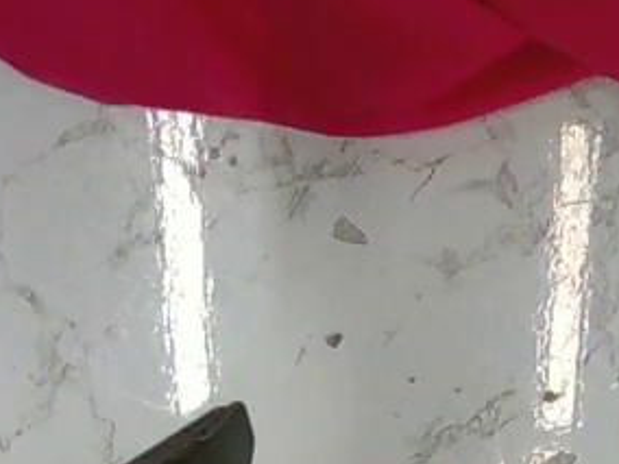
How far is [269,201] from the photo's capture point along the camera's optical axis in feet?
0.823

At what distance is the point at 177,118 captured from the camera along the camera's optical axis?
0.246 metres

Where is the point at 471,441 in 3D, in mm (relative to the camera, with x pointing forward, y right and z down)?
(267, 52, 67)

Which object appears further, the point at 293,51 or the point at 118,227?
the point at 118,227

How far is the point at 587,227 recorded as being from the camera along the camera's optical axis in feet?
0.821

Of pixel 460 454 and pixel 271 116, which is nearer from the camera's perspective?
pixel 271 116

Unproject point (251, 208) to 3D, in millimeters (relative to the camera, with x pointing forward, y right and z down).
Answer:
(251, -16, -6)

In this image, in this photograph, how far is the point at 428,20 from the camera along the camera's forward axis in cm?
22.6

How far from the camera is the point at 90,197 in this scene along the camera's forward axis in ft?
0.826

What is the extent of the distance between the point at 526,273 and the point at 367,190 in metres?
0.055

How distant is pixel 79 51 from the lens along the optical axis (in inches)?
9.37

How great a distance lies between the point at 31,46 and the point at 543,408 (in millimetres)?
180

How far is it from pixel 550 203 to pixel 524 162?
0.015 meters

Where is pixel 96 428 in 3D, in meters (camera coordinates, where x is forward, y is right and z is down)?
(0.268, -0.064, 0.060)

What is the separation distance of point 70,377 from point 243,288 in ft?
0.192

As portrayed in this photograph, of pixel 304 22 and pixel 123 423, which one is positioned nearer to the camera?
pixel 304 22

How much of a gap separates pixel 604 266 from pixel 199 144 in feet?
0.409

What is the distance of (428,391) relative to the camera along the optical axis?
26.3 centimetres

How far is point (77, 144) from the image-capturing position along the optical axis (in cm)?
24.9

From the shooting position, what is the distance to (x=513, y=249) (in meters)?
0.252

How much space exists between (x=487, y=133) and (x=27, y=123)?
0.126 meters
